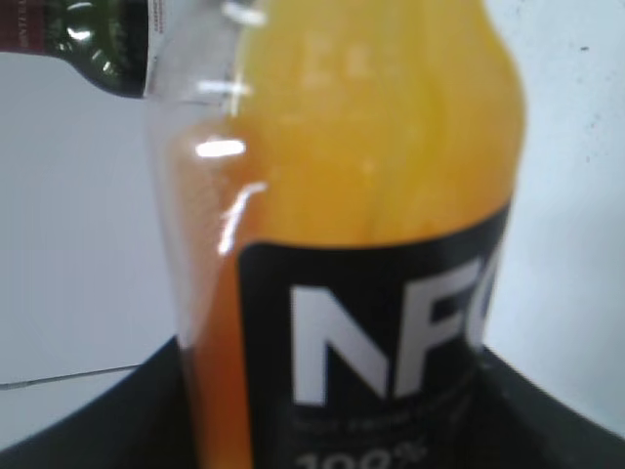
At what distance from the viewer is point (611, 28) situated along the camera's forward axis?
0.165 metres

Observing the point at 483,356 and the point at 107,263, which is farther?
the point at 107,263

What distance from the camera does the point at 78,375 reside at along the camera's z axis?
14.57 inches

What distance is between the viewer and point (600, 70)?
167 millimetres

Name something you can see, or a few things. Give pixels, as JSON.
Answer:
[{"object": "bottle", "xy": [372, 175]}]

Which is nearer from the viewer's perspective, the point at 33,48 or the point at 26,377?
the point at 33,48

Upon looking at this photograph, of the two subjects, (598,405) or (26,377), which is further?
(26,377)

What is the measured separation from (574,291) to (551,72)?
83mm

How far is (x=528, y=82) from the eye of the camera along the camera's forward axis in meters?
0.195

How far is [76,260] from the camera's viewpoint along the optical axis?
37.1 centimetres

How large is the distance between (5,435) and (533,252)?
374 mm

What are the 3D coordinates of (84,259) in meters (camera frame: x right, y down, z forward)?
(-0.176, 0.031, 0.374)

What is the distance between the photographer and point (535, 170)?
0.190 meters

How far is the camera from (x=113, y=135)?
0.385 meters

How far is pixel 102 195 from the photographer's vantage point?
1.247 feet

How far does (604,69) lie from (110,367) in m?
0.374

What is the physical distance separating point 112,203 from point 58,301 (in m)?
0.083

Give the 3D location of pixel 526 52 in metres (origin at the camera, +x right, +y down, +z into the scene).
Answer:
(0.087, -0.067, 0.196)
